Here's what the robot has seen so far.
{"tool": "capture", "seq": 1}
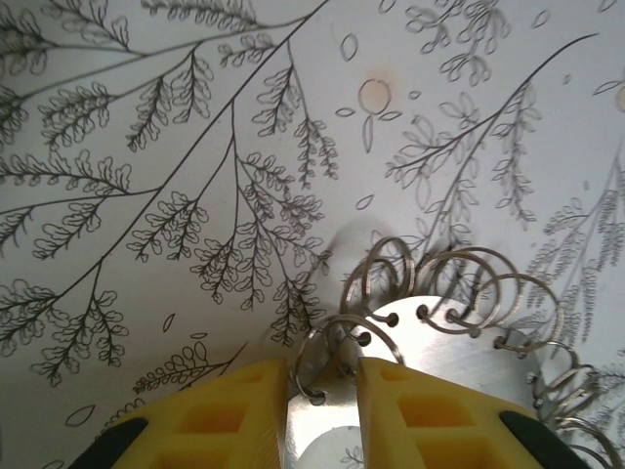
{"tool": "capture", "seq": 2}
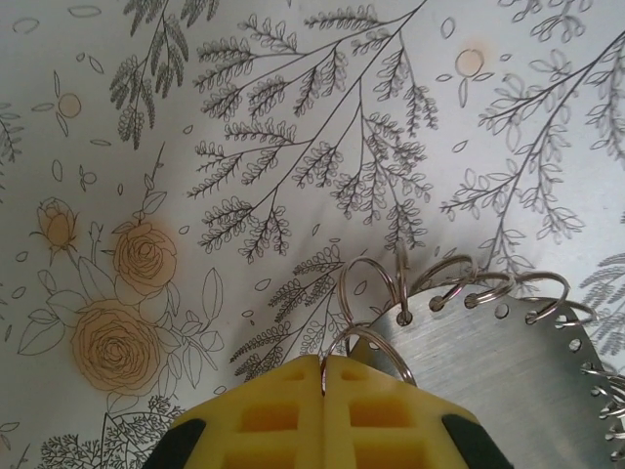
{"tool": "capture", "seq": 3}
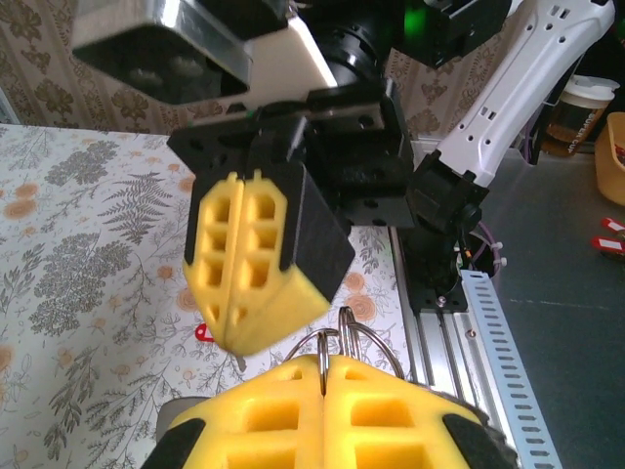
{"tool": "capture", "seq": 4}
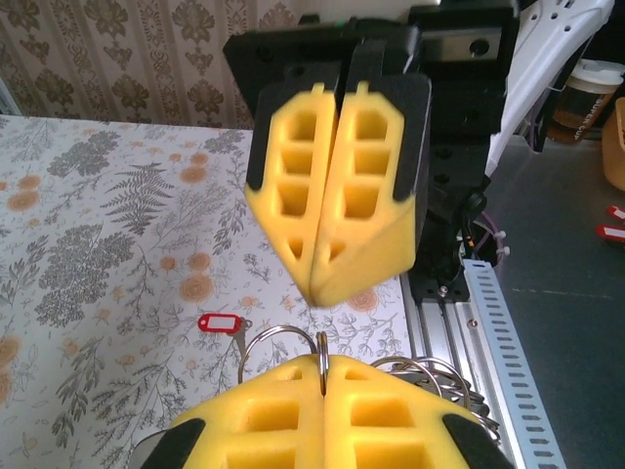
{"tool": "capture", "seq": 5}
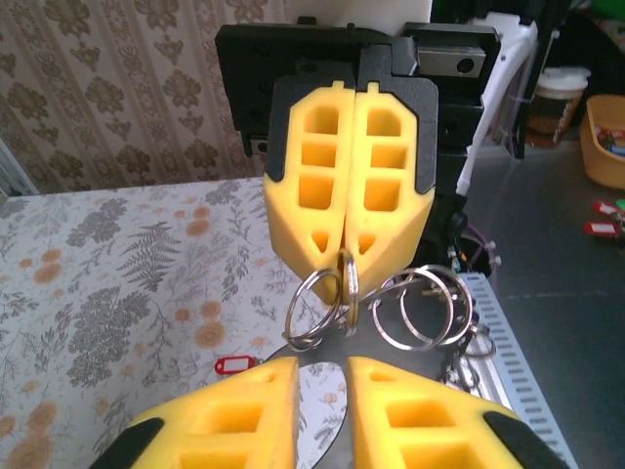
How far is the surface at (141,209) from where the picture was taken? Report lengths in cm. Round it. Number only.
70
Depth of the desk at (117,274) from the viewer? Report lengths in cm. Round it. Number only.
59
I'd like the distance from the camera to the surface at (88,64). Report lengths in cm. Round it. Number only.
65
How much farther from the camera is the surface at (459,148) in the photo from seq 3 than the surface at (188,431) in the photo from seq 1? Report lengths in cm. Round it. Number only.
34
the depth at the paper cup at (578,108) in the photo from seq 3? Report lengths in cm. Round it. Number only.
67
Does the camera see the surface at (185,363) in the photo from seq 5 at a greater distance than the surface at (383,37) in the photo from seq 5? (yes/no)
yes
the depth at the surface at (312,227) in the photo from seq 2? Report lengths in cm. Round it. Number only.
14
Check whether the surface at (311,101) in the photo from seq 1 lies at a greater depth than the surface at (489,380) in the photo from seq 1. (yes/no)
no
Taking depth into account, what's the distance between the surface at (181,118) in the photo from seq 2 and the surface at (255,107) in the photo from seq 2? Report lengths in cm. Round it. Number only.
3
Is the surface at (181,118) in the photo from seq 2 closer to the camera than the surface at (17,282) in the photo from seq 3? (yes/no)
yes
